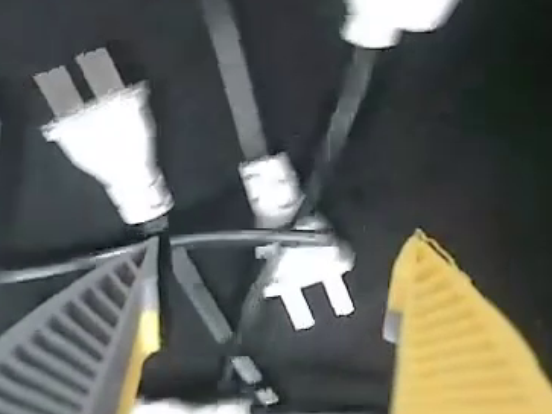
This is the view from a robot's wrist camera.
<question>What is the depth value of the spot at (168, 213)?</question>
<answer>Its depth is about 0.204m.</answer>
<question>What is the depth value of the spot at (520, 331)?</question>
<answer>Its depth is about 0.217m.</answer>
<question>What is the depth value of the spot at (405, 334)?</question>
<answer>Its depth is about 0.108m.</answer>
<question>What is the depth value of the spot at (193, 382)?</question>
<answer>Its depth is about 0.227m.</answer>
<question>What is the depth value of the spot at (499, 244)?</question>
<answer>Its depth is about 0.206m.</answer>
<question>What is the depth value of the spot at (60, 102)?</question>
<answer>Its depth is about 0.190m.</answer>
